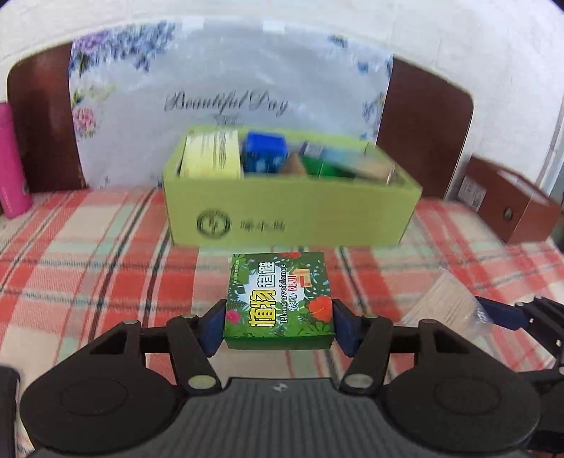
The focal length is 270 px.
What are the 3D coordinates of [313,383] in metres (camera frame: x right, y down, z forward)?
(0.008, 0.039, 0.059)

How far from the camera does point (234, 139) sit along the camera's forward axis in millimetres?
296

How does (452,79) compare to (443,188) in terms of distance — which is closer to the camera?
(452,79)

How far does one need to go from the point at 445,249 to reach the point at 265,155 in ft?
0.92

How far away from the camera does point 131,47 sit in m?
0.24

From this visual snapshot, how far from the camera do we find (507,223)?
359mm

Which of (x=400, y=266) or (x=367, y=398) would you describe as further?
(x=400, y=266)

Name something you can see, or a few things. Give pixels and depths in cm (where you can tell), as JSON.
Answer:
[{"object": "floral bag", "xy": [226, 87], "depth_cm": 30.6}, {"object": "brown wooden box", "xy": [515, 212]}, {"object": "plaid cloth", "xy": [104, 284], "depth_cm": 20.7}, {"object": "pink bottle", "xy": [10, 165]}, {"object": "open yellow-green cardboard box", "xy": [290, 220], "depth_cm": 26.0}]

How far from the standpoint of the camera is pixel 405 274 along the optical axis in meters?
0.28

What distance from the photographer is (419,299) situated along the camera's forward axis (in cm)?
25.0

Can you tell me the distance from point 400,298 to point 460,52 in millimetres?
444

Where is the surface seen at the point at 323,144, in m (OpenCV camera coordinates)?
(0.060, -0.123, 0.369)

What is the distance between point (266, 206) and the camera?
0.25 m

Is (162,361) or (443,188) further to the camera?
(443,188)

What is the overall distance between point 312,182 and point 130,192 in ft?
0.88

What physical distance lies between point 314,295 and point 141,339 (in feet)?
0.27

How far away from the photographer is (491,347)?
20.1 centimetres

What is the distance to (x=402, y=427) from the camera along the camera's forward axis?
4.0 centimetres
